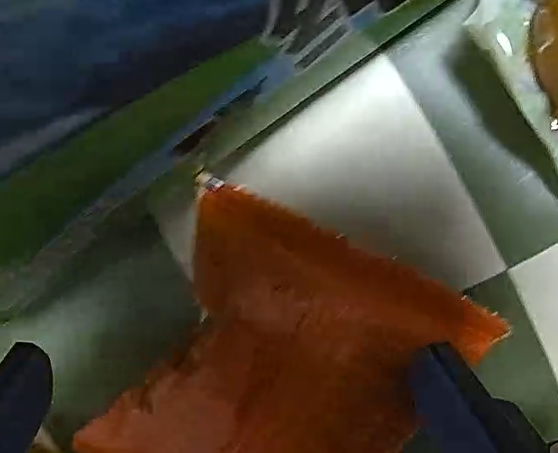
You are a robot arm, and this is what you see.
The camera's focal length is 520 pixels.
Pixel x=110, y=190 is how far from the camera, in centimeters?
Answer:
11.7 centimeters
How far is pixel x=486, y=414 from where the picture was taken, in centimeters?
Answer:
8.7 centimeters
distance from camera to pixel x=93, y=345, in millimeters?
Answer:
152 millimeters
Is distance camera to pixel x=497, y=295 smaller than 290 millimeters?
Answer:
Yep
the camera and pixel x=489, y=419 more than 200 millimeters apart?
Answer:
Nope
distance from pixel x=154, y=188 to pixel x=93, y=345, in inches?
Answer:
2.3 inches
